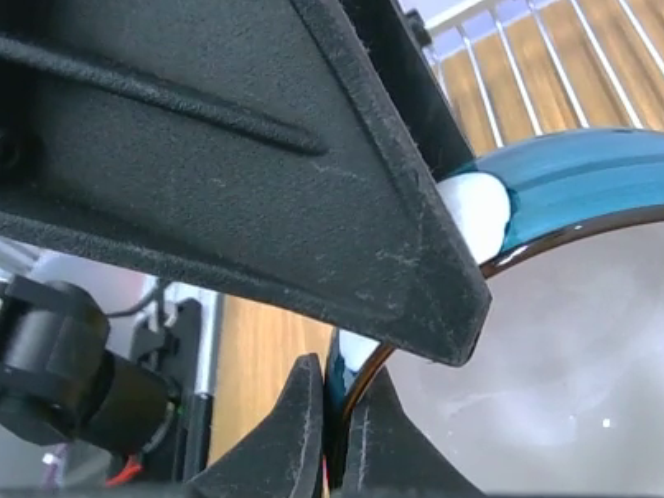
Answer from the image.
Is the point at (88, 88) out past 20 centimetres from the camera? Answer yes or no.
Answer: No
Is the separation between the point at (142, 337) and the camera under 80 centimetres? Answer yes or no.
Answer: Yes
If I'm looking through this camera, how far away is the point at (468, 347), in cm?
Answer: 9.2
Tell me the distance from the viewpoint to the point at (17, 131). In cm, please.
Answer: 9.5
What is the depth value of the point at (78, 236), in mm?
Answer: 89
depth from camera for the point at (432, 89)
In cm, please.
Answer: 15.9
